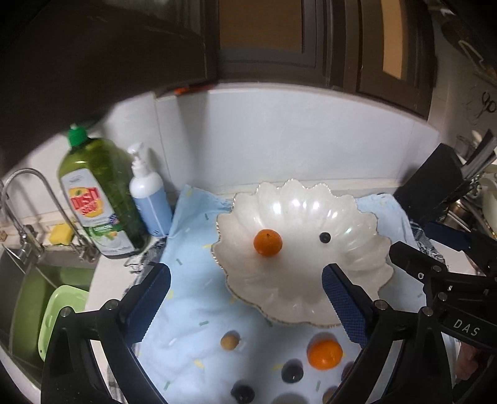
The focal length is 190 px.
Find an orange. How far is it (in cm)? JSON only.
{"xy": [268, 243], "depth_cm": 29.7}
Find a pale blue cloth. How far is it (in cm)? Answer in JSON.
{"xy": [182, 355], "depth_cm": 18.9}
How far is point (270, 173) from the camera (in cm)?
37.5
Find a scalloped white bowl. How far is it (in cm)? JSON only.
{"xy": [282, 285], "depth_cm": 27.2}
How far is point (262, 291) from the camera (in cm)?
25.7
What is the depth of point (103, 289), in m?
0.255
